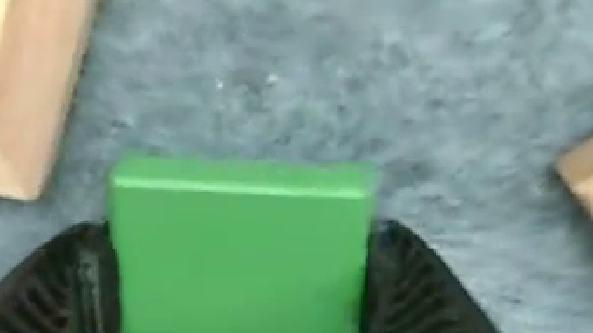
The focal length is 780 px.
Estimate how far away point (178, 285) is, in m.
0.11
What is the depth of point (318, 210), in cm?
10.4
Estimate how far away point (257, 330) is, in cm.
11.2
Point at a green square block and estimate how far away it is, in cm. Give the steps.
Pixel: (241, 257)
Opposite edges: (121, 274), (361, 284)
Apparent size = √((361 − 121)² + (284 − 274)²) = 240 px
Real size ≈ 3.3 cm
Depth = focal length × real size ÷ apparent size = 780 × 3.3 ÷ 240 = 10.7 cm
